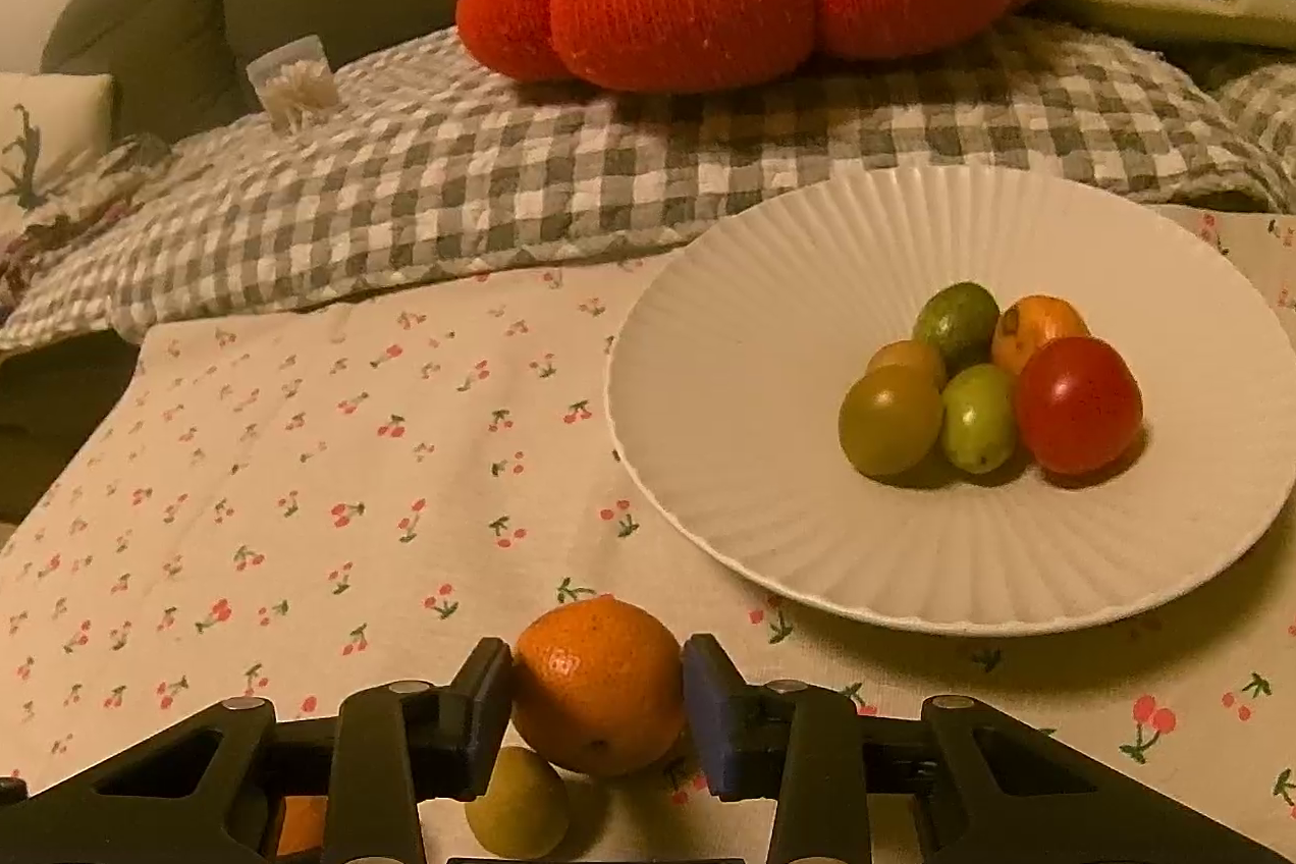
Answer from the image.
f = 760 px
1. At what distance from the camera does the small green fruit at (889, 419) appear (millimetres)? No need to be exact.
190 mm
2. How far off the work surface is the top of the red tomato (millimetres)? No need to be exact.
40 mm
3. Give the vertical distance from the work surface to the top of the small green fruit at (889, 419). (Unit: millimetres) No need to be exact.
33 mm
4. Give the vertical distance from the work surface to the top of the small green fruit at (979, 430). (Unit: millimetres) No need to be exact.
27 mm
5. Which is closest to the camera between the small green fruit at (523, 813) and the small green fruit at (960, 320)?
the small green fruit at (523, 813)
